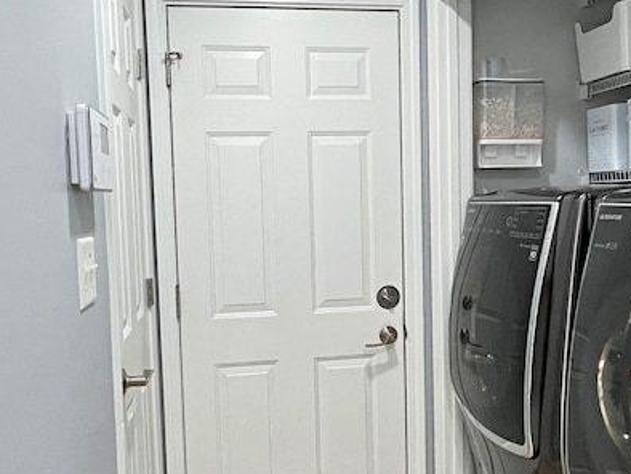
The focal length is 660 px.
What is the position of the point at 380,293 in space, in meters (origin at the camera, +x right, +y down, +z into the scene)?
(0.24, 0.21, 2.46)

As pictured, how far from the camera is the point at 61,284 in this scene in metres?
1.14

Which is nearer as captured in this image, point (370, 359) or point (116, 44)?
point (116, 44)

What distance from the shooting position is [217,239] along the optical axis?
2381mm

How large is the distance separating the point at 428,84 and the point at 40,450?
71.9 inches

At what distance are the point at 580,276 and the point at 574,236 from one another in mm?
102

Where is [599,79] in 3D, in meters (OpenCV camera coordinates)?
(1.00, -0.55, 2.29)

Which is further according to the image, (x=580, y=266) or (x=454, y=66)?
(x=454, y=66)

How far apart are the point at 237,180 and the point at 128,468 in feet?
3.40

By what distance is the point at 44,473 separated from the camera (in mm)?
1003

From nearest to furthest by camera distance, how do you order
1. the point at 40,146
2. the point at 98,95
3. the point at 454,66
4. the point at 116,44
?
the point at 40,146 < the point at 98,95 < the point at 116,44 < the point at 454,66

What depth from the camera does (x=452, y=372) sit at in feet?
7.49

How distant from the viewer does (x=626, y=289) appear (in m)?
1.32

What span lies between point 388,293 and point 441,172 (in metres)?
0.49

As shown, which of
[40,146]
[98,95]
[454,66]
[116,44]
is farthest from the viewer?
[454,66]

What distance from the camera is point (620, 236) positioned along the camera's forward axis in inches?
54.5

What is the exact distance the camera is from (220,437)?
2.43m

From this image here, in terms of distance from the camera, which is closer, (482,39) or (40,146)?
(40,146)

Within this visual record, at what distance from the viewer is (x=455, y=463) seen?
2393 millimetres

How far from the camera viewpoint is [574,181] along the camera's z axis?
2.43m

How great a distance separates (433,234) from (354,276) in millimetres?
327

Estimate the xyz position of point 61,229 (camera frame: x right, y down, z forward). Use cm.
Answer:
(-44, -1, 116)

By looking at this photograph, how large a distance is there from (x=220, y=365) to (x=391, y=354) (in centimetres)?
64
